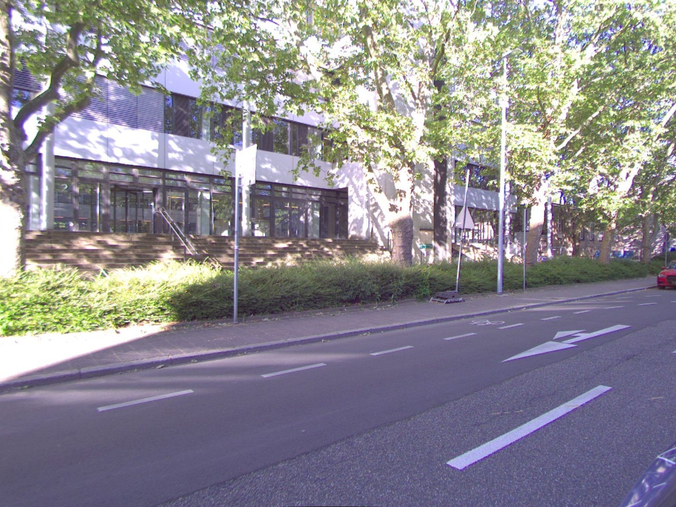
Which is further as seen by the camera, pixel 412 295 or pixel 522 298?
pixel 522 298

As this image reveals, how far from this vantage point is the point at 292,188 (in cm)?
2938

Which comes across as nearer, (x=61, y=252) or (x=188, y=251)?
(x=61, y=252)

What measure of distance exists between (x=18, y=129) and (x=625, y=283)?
80.1 feet

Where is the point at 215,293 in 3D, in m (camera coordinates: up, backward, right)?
(-0.83, -9.07, -2.66)

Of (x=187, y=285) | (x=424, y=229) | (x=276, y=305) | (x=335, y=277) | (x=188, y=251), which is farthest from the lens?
(x=424, y=229)

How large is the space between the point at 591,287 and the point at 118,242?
63.0 feet

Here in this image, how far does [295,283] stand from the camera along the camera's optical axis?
10.4 m

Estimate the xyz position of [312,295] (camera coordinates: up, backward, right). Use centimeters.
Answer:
(-100, -1035, -62)

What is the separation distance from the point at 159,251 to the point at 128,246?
104 cm

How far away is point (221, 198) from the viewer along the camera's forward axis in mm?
34855

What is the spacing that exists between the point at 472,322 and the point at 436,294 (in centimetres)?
359

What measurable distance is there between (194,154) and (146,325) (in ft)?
50.0

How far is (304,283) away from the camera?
34.5 feet

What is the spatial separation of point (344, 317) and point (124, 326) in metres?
4.51

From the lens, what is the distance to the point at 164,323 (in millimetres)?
8054

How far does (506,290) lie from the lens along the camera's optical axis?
52.5ft

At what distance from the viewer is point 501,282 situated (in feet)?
50.6

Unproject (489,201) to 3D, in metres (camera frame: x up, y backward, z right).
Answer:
(4.63, -38.74, 13.93)

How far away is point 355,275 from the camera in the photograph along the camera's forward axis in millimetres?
11198

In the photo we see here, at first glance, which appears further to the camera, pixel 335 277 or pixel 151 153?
pixel 151 153

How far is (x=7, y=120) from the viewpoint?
6762mm

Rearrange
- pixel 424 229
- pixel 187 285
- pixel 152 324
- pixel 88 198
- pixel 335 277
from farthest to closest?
1. pixel 424 229
2. pixel 88 198
3. pixel 335 277
4. pixel 187 285
5. pixel 152 324
